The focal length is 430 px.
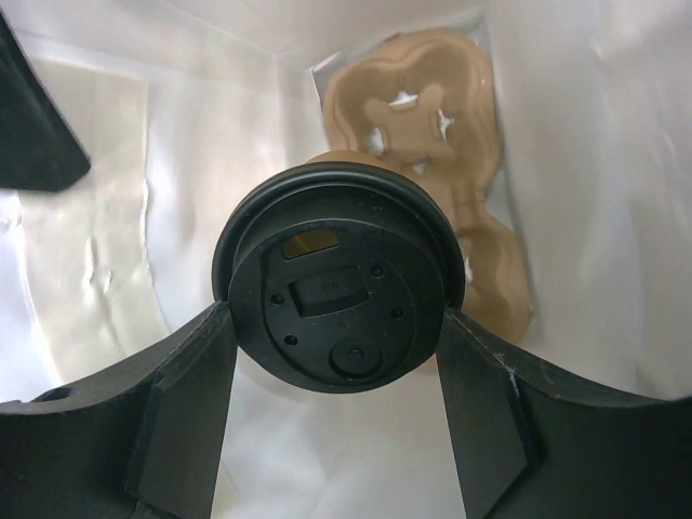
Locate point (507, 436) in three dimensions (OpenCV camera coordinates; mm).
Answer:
(32, 35, 84)

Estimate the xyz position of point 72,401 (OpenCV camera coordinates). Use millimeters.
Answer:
(-43, 22, 66)

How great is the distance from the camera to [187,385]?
0.096m

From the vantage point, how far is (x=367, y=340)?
0.474 ft

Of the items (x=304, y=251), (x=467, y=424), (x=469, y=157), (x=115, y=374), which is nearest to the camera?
(x=115, y=374)

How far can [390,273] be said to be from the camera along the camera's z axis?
13.2cm

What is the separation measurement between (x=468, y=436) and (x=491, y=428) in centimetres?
1.8

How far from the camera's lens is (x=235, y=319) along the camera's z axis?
0.461ft

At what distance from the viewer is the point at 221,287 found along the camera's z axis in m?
0.147

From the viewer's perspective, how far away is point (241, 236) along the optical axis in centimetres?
14.0

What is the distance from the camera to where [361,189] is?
13.4cm

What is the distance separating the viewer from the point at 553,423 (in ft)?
0.218

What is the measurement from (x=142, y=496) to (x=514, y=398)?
0.232 ft

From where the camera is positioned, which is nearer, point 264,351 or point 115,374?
point 115,374

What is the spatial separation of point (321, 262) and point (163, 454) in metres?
0.068

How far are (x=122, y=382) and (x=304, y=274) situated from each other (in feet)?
0.209

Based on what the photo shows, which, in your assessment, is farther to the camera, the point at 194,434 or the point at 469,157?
the point at 469,157
